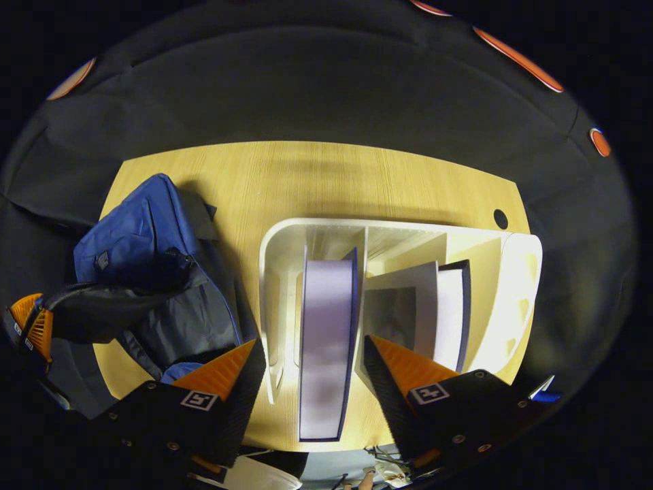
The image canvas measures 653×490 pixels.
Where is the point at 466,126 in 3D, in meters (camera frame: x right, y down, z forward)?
(0.240, -0.224, 0.253)

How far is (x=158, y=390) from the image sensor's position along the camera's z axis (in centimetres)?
5.3

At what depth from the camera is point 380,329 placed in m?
0.209

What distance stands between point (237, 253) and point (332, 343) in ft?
1.023

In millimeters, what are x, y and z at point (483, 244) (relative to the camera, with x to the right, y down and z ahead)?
(196, -2, 220)

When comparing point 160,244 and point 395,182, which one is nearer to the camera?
point 160,244

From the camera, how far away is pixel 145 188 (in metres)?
0.257

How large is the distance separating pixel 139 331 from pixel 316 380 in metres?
0.372

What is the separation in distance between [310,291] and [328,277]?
0.014 m

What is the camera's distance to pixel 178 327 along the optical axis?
284 millimetres

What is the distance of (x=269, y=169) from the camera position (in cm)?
41.7

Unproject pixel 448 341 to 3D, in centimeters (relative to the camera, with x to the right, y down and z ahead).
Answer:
(8.7, 7.4, 12.1)

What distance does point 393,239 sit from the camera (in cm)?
22.9

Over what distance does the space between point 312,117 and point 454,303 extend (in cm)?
36.4

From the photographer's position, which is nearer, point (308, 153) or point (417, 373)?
point (417, 373)

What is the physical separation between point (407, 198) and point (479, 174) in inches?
10.80

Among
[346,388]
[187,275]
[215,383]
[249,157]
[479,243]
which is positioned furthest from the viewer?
[249,157]

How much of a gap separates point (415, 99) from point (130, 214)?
0.491 metres

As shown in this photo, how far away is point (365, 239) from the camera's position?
190 mm

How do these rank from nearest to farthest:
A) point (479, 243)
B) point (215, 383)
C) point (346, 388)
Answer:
point (215, 383), point (346, 388), point (479, 243)

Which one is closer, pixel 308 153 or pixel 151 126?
pixel 151 126

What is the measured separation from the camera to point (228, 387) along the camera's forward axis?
7.6 cm

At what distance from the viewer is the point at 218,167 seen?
40.8 cm
